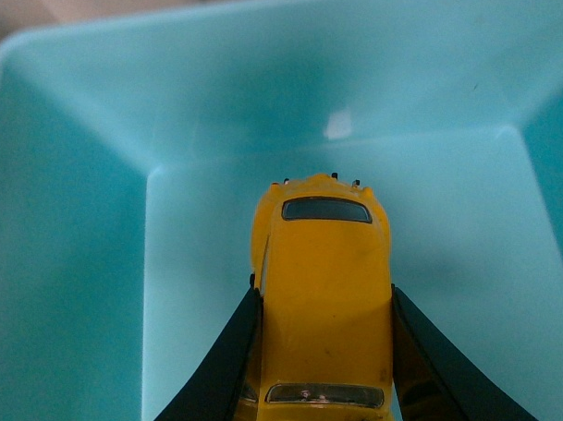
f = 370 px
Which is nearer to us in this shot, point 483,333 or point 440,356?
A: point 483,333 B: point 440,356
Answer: B: point 440,356
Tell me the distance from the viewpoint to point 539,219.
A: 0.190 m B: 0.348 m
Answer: A: 0.190 m
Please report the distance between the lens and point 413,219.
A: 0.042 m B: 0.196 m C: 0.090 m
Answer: B: 0.196 m
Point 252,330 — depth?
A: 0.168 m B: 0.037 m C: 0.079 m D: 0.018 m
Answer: C: 0.079 m
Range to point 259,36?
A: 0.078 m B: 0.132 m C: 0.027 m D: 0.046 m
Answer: B: 0.132 m
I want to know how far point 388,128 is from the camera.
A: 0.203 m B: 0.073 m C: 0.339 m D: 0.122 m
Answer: A: 0.203 m
